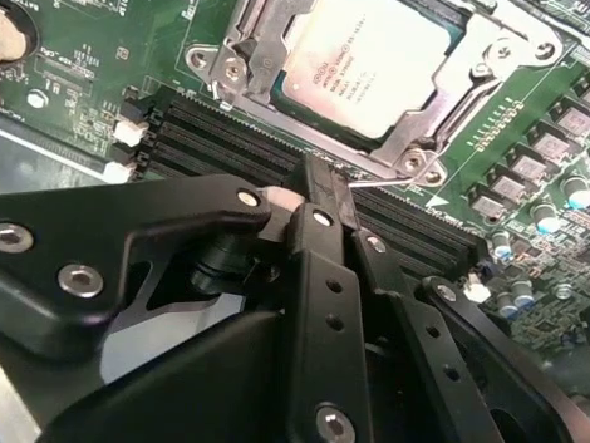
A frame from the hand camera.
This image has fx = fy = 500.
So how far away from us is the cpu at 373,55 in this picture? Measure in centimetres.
It's 15.2 centimetres away.
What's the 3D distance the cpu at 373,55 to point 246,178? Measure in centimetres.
It's about 7.1 centimetres.
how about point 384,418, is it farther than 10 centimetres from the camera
No
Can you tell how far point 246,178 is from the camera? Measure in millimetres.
About 198 millimetres.
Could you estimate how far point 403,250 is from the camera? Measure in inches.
Approximately 8.4 inches.
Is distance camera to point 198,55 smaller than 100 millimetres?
No
